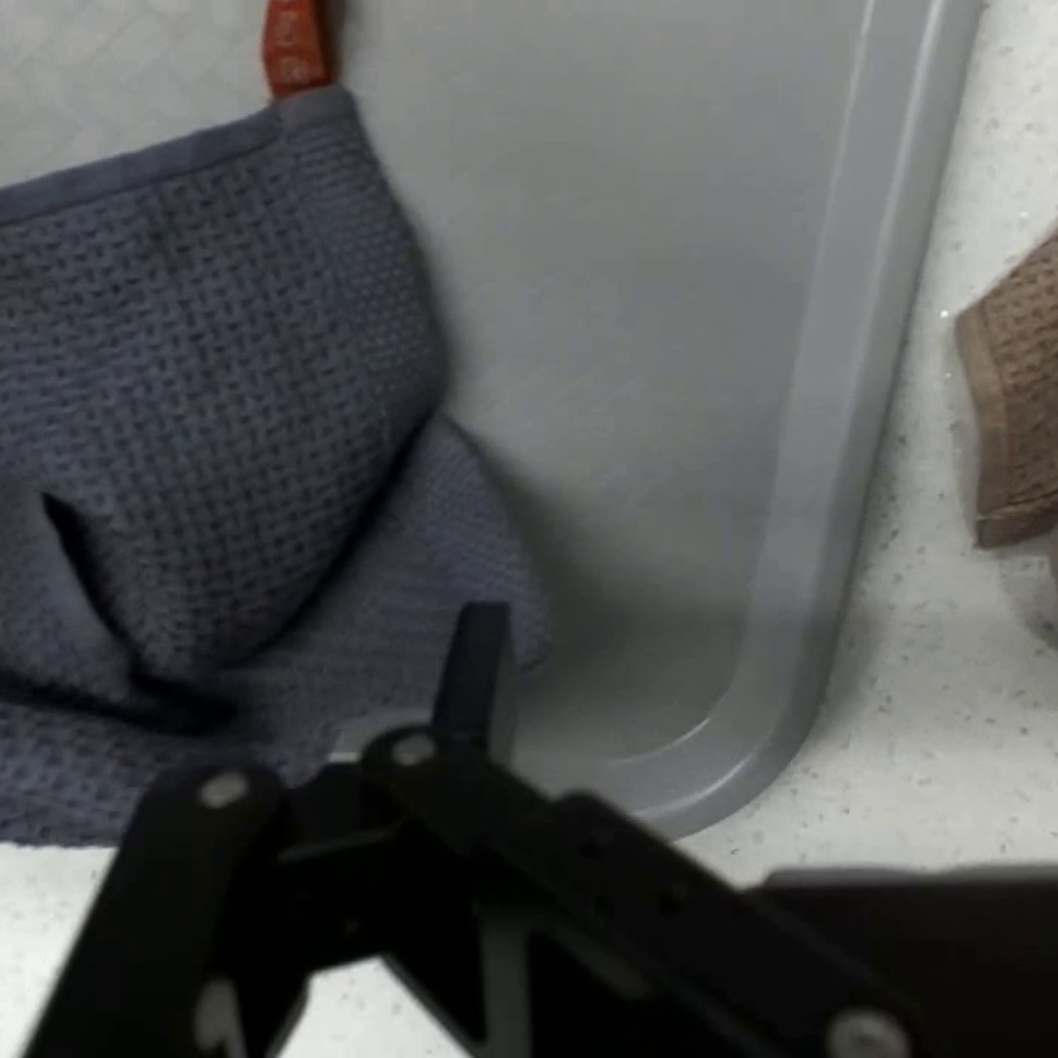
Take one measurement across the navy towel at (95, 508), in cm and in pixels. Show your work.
Actual size ≈ 14.3 cm
Edges: (90, 163), (100, 845)
Size in the image = √((100 - 90)² + (845 - 163)²) = 682 px
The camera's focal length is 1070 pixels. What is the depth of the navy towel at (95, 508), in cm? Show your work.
Distance = focal length · actual size / size in the image = 1070 · 14.3 / 682 = 22.4 cm
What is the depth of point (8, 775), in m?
0.218
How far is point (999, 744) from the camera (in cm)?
32.3
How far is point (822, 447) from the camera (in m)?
0.271
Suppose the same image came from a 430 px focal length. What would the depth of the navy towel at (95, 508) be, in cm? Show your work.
Distance = focal length · actual size / size in the image = 430 · 14.3 / 682 = 9.0 cm
